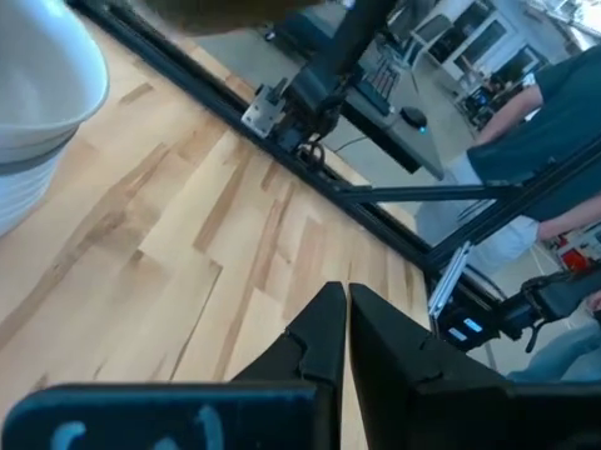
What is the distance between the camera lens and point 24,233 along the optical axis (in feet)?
1.14

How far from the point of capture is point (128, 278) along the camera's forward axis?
1.252 ft

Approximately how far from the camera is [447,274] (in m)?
0.72

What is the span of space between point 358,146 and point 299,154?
0.28m

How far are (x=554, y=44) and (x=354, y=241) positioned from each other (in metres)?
4.37

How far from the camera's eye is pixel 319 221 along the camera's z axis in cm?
66.0

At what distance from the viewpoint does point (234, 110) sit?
0.67 m

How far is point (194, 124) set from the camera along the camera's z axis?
1.997 feet

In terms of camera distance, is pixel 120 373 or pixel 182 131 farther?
pixel 182 131

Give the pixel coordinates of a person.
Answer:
[581, 125]

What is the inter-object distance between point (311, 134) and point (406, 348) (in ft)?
2.04

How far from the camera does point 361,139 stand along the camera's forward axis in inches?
38.82

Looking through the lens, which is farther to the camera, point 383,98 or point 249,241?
point 383,98

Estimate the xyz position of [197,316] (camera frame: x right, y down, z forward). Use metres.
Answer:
(-0.102, 0.091, 0.402)

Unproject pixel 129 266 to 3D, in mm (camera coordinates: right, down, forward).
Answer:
(-163, 40, 389)

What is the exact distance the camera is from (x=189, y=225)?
1.550 ft

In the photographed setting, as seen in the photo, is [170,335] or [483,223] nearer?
[170,335]

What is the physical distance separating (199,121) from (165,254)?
269 mm
